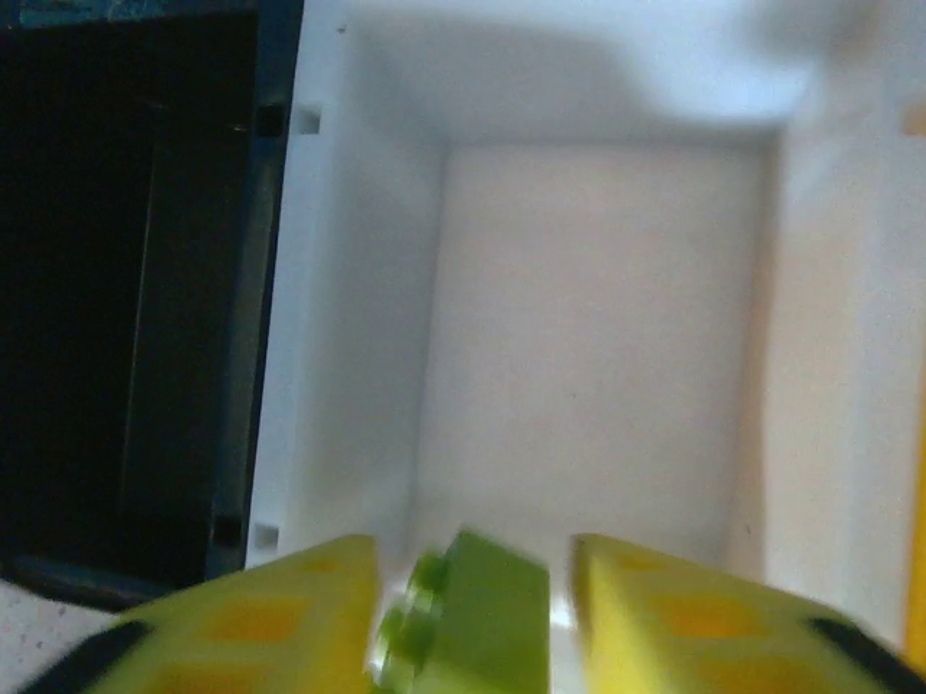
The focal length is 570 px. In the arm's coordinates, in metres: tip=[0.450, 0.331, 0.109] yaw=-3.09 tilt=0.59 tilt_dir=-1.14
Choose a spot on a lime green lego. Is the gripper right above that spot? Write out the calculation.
Lime green lego: pixel (492, 593)
Spot straight below the gripper: (473, 563)
Gap right in the image ≈ 0.003 m
Gap up in the image ≈ -0.004 m
Image right, in the arm's axes = (cos(yaw), sin(yaw)) = (cos(-3.09), sin(-3.09)) = (-0.999, -0.052)
Image up, in the arm's axes = (-sin(yaw), cos(yaw)) = (0.052, -0.999)
Move = gap right × image right + gap up × image up = 0.003 × (-0.999, -0.052) + (-0.004) × (0.052, -0.999) = (-0.003, 0.004) m
Goal = tip + move = (0.450, 0.331) + (-0.003, 0.004) = (0.447, 0.335) m
Length of the move = √((-0.003)² + 0.004²) = 0.005 m
Lined up (within 0.02 m)? 0.005 < 0.02, so yes
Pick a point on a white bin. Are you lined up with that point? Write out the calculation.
White bin: pixel (363, 333)
Spot straight below the gripper: (473, 563)
Gap right in the image ≈ -0.038 m
Gap up in the image ≈ 0.044 m
Image right, in the arm's axes = (cos(yaw), sin(yaw)) = (cos(-3.09), sin(-3.09)) = (-0.999, -0.052)
Image up, in the arm's axes = (-sin(yaw), cos(yaw)) = (0.052, -0.999)
Move = gap right × image right + gap up × image up = -0.038 × (-0.999, -0.052) + 0.044 × (0.052, -0.999) = (0.040, -0.042) m
Goal = tip + move = (0.450, 0.331) + (0.040, -0.042) = (0.490, 0.289) m
Length of the move = √(0.040² + (-0.042)²) = 0.058 m
Lined up (within 0.02 m)? 0.058 ≥ 0.02, so no
